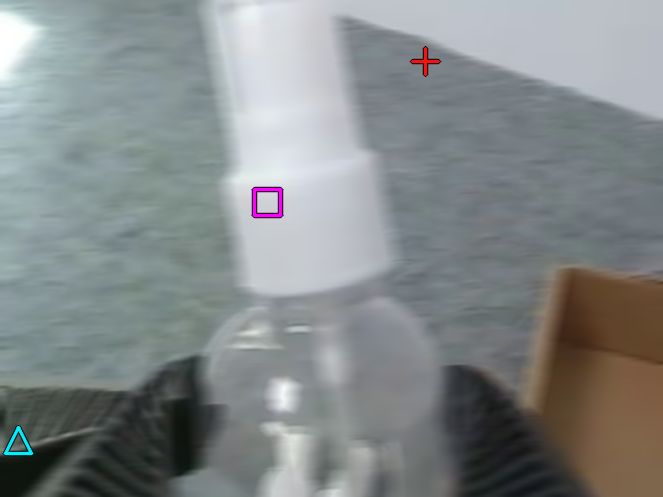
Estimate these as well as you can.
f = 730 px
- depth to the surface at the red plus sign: 58 cm
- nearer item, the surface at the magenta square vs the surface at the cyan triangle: the surface at the magenta square
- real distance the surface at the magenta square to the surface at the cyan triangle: 8 cm
